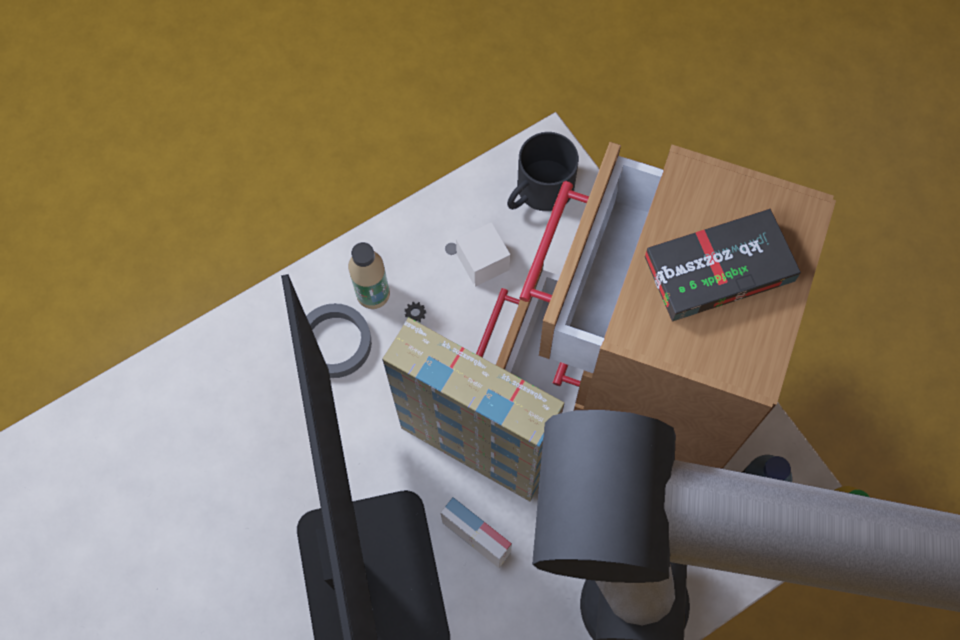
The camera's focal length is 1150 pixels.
Give me the depth of the box located at <476, 532>.
[a] 1.00 metres
[b] 1.44 metres
b
Can you tell how far the gear located at <419, 308> is from the camera?
[a] 3.46 metres
[b] 0.75 metres
[c] 7.41 metres
[d] 1.62 metres
d
camera to the cube located at <483, 254> distance pls
[a] 1.59 metres
[b] 3.28 metres
a
Estimate how far from the lens the point at <475, 470> is.
[a] 0.87 metres
[b] 1.54 metres
b
is the point at <641, 261> behind the point at <502, 290> depth-wise
[a] Yes
[b] No
b
At what distance from the camera does the point at <217, 570> appear?
[a] 2.26 metres
[b] 1.00 metres
[c] 1.50 metres
c
If I'm looking through this camera, how far away is the point at <246, 114>?
[a] 0.91 metres
[b] 1.33 metres
[c] 1.93 metres
[d] 2.81 metres
d
